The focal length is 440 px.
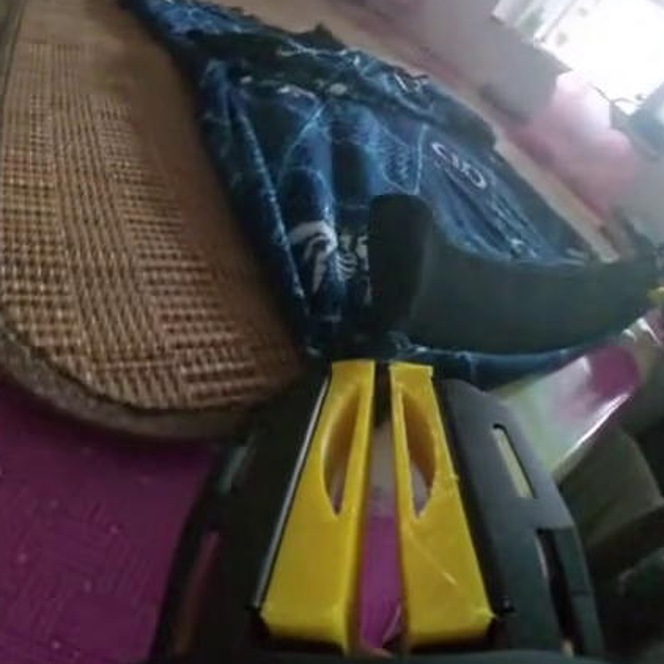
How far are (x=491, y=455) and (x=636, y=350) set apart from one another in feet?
1.863

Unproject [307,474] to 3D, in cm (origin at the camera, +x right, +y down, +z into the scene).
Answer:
(-0.5, 2.8, 8.6)

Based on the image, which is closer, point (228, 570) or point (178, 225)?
point (228, 570)

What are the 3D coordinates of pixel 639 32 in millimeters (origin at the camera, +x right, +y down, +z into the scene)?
(1130, -1190, 1225)

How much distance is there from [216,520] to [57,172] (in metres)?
0.211

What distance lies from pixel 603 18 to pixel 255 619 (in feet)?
6.866

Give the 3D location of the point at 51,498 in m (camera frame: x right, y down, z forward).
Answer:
(-0.094, 0.052, 0.126)

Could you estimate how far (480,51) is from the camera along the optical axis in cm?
154.5

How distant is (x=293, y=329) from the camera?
21.4cm

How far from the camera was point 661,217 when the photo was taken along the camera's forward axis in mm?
1158

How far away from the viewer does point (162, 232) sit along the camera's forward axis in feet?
0.706

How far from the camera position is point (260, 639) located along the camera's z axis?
0.194 feet

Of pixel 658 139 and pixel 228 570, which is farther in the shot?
pixel 658 139

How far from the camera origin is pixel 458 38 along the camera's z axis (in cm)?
159.2

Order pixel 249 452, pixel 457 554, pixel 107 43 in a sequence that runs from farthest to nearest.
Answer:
pixel 107 43 → pixel 249 452 → pixel 457 554

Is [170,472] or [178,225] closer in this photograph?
[170,472]

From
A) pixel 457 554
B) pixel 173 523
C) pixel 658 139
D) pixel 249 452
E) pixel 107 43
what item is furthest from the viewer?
pixel 658 139

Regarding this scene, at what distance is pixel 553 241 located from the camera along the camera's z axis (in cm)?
53.9

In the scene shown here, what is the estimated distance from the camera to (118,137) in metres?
0.250

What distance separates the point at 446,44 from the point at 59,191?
1938 mm

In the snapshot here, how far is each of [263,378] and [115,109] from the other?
22.8cm

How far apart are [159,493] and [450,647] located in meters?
0.120

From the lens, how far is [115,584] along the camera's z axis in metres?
0.119
